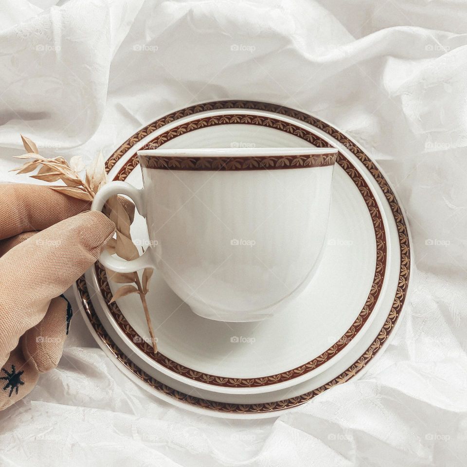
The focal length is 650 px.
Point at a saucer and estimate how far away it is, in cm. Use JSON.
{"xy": [320, 308], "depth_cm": 32.3}
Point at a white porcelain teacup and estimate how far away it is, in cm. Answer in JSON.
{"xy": [232, 225], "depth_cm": 26.6}
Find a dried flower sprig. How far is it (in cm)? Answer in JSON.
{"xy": [113, 210], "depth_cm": 30.7}
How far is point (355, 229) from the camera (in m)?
0.330
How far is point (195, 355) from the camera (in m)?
0.315
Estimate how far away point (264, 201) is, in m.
0.264
